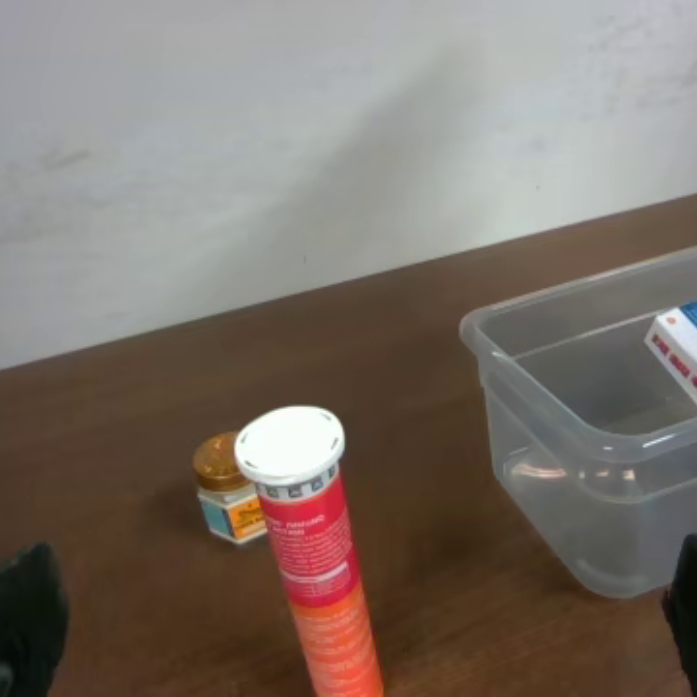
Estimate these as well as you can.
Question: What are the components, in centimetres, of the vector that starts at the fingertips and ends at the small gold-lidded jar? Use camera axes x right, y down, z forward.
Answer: -7.6, 4.2, 23.6

